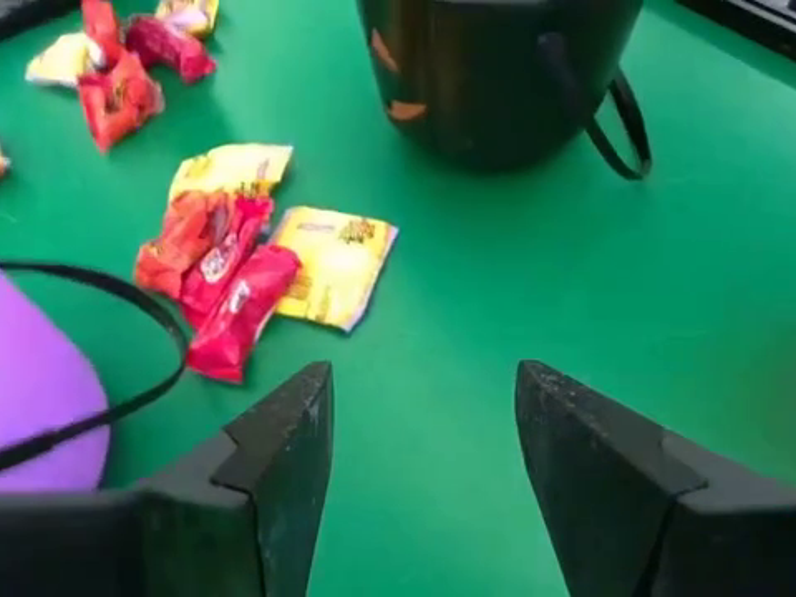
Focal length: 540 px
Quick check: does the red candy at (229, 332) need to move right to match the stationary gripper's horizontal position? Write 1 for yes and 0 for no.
1
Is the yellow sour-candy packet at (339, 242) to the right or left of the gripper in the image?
left
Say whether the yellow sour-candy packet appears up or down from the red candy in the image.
up
